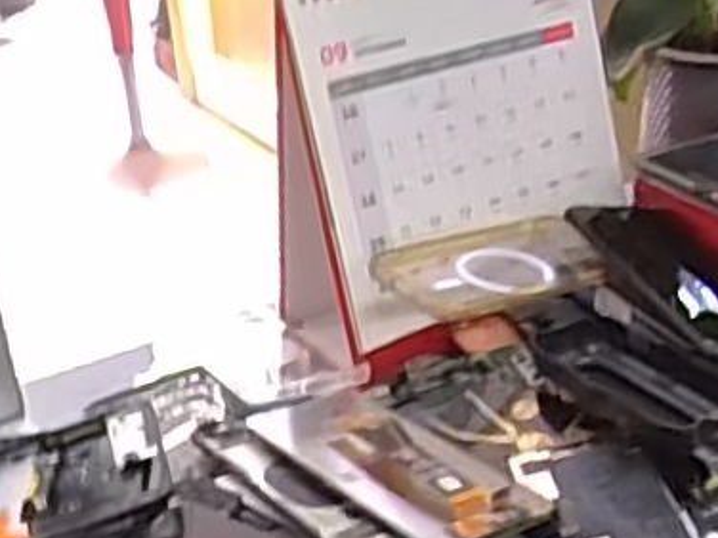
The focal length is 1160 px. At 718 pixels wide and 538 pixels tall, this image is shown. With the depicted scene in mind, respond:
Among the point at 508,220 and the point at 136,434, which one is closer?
the point at 136,434

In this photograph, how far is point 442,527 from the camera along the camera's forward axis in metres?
0.488

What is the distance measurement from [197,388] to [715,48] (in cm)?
41.2

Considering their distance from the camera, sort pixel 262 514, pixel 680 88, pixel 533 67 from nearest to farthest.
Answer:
pixel 262 514, pixel 533 67, pixel 680 88

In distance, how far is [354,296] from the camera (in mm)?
648

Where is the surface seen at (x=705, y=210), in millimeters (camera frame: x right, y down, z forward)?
(195, -33, 653)

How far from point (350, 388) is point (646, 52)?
10.96 inches

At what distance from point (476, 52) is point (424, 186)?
0.084 m

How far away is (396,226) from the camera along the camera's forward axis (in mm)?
658

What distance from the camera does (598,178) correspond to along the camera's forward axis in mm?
715

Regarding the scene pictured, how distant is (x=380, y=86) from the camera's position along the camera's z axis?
646 millimetres

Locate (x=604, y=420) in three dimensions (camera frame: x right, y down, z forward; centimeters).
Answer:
(11.8, 7.3, 55.6)

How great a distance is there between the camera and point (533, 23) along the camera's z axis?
688 mm

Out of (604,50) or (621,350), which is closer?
(621,350)

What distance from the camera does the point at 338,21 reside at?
621 mm

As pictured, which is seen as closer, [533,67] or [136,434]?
[136,434]

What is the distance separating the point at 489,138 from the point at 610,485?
0.239 metres

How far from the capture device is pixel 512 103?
0.688 meters

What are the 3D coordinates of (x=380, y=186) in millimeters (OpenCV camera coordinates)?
(12, -47, 652)

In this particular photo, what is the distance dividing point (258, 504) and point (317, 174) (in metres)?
0.190

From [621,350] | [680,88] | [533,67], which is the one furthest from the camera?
[680,88]

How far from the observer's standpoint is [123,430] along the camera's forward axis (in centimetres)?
55.8

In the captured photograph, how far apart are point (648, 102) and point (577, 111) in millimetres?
145
